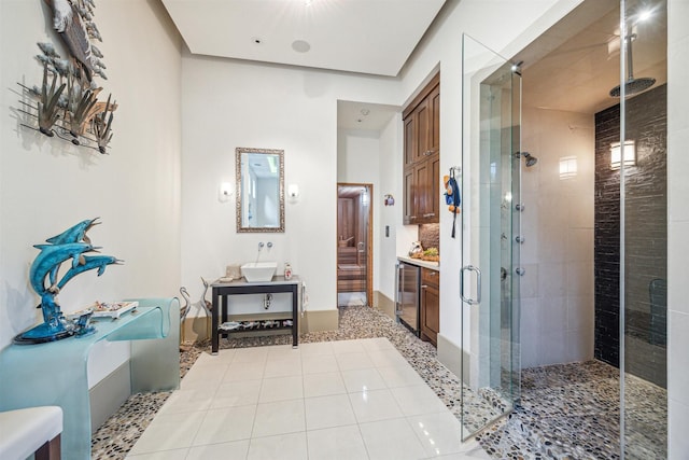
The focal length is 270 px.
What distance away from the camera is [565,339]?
2682 millimetres

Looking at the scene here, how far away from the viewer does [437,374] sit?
8.32 feet

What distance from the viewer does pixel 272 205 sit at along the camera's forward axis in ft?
11.6

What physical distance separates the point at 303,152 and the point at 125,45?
1937 millimetres

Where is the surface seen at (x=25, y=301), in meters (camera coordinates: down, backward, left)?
(0.36, -1.37, 1.64)

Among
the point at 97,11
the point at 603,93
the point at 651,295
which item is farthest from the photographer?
the point at 603,93

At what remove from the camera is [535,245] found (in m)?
2.64

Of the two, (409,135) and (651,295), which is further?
(409,135)

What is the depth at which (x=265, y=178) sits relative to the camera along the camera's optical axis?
354cm

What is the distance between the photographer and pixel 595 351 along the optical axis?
2.71 meters

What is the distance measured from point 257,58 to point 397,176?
2.42 m

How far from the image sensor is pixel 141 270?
7.89 feet

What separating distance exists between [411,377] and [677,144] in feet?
7.68

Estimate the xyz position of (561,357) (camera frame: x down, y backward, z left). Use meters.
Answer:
(1.27, -2.68, -2.18)

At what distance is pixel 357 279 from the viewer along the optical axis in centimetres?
614

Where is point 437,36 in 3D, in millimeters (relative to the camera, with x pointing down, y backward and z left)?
(-2116, -2918, -1017)

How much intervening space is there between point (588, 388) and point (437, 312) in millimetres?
1319

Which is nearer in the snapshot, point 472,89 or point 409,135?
point 472,89

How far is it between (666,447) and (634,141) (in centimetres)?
151

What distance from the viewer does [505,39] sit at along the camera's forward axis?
79.6 inches

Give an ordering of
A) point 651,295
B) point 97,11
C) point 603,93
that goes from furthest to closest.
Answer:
point 603,93 > point 97,11 > point 651,295

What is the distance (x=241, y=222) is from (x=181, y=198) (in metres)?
0.76

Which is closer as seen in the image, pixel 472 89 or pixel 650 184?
pixel 650 184
